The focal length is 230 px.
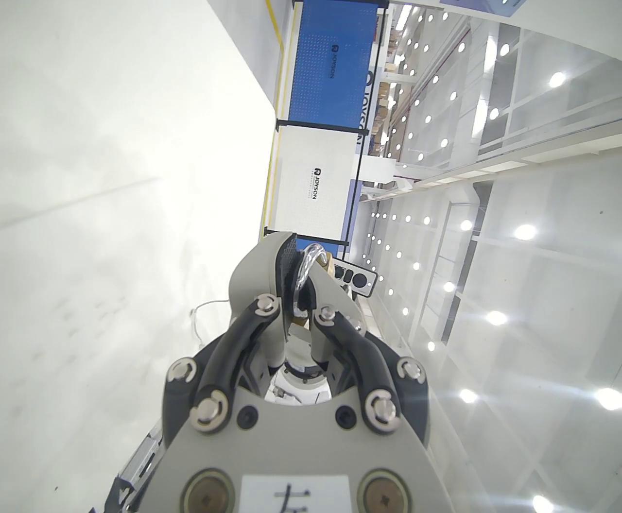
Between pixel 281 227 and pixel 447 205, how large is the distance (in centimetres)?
630.4

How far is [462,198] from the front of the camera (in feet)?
22.531

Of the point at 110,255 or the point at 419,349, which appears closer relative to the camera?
the point at 110,255

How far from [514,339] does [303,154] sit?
6.129m

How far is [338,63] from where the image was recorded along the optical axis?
2.639 metres

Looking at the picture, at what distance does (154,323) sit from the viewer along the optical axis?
0.974ft

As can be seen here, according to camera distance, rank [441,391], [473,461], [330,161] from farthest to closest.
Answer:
[441,391] → [473,461] → [330,161]

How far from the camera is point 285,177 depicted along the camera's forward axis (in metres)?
3.071

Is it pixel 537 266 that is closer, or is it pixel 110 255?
pixel 110 255

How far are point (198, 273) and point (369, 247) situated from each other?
9.367m

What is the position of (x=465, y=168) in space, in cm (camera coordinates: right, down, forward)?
(451.6, -245.1, 623.4)

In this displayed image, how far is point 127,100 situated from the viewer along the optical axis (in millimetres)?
193

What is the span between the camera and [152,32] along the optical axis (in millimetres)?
197

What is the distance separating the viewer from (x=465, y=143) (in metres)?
6.165

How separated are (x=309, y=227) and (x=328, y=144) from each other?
1.066 m

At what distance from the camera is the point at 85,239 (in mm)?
183

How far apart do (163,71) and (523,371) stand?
723.7 cm

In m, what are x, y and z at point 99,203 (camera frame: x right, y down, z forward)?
(-0.173, -0.046, 0.190)

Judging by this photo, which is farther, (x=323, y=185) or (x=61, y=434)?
(x=323, y=185)

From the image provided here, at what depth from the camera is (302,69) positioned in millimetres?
2711

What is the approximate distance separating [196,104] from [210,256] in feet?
0.773

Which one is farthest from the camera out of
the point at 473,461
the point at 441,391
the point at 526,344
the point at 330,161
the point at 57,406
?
the point at 441,391

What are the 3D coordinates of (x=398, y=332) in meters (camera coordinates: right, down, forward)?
(3.618, 2.813, 8.611)
